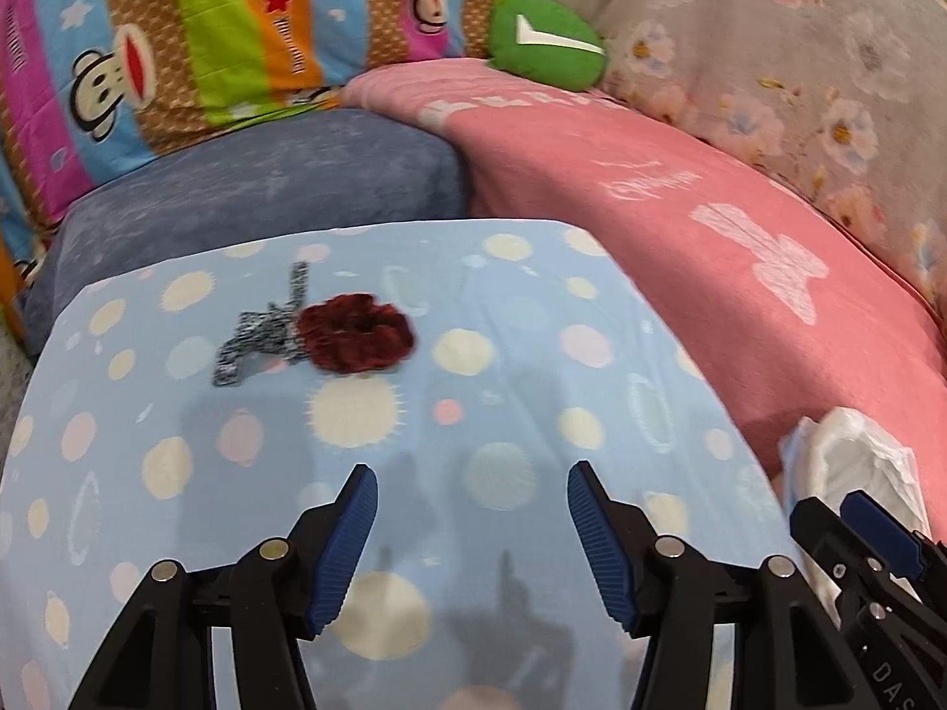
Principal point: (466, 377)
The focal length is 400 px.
<question>Please state where the dark red scrunchie is relative to the camera as three numbers (x, y, z) in cm, using axes x right, y down, z forward.</question>
<answer>(-8.5, -2.2, 28.0)</answer>
